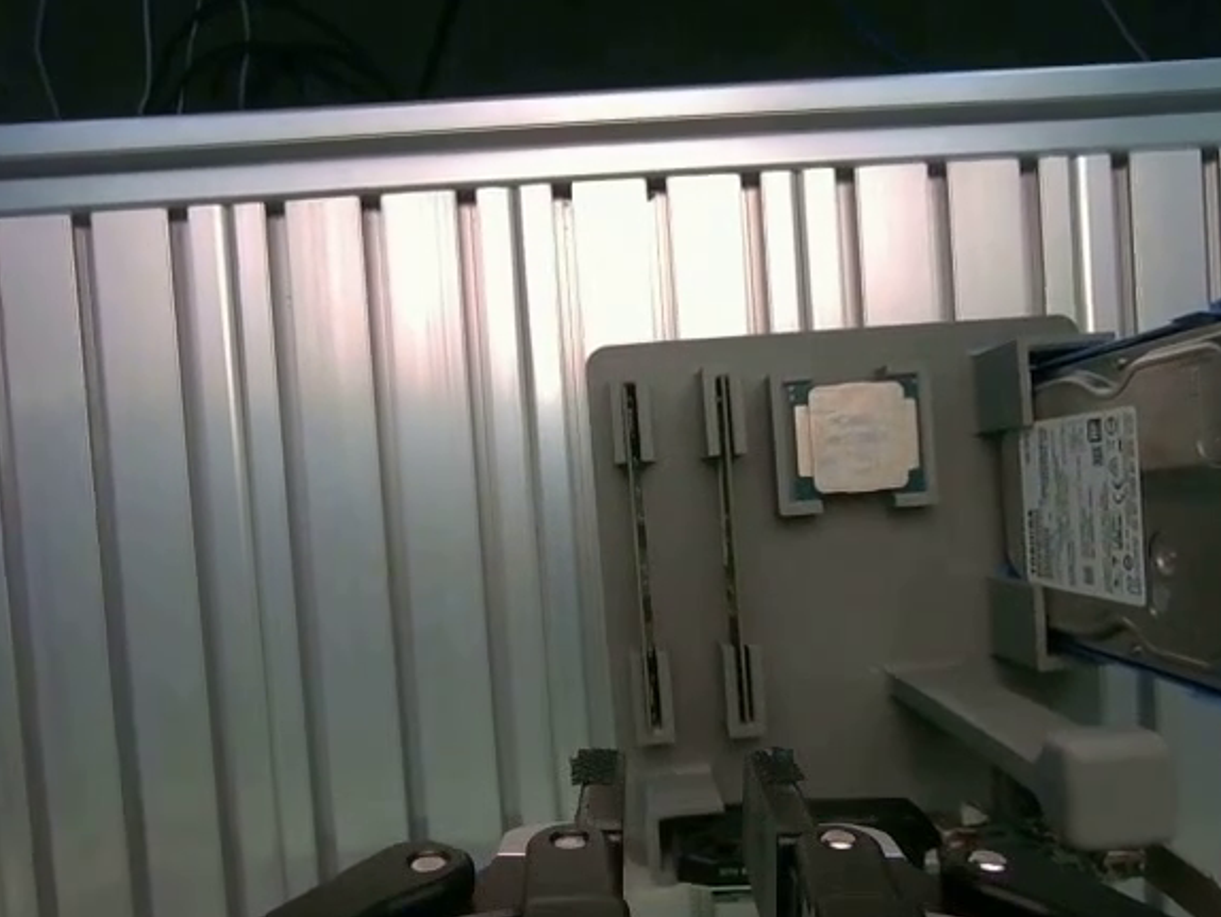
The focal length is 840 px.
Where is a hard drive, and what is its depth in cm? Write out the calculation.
Location: (1153, 507)
Edge pixels: (1154, 335), (1170, 675)
Apparent span = √((1170 - 1154)² + (675 - 335)²) = 340 px
Real span ≈ 10.1 cm
Depth = focal length × real span / apparent span = 840 × 10.1 / 340 = 25.0 cm
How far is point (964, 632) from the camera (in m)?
0.35
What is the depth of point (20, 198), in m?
0.35
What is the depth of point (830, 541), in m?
0.35
